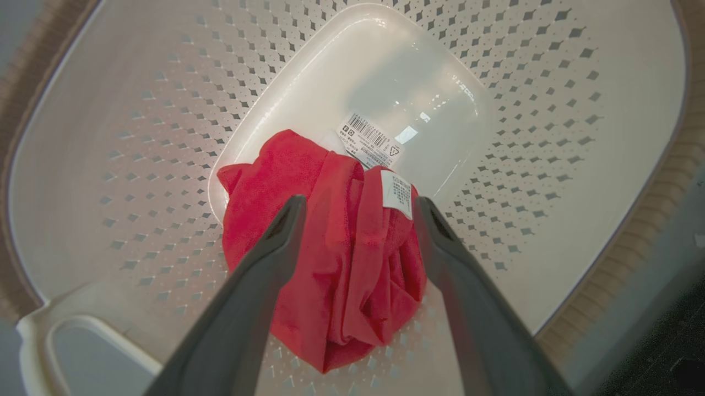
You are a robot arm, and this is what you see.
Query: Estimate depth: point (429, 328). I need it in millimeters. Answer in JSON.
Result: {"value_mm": 182}
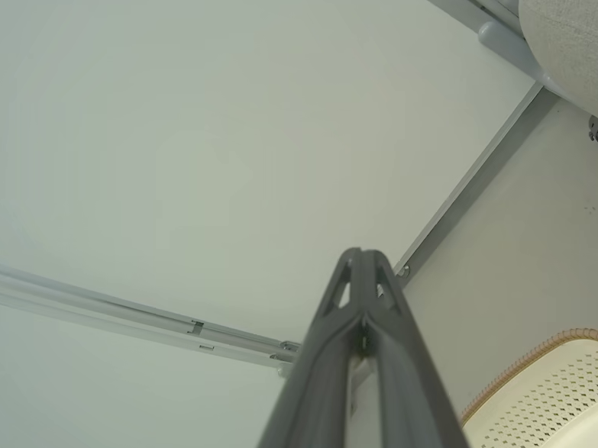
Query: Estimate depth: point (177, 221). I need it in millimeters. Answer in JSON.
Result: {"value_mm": 918}
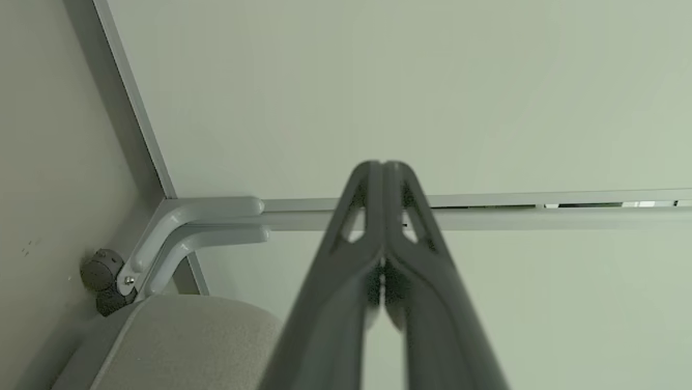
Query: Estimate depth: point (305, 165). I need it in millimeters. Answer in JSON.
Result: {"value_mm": 882}
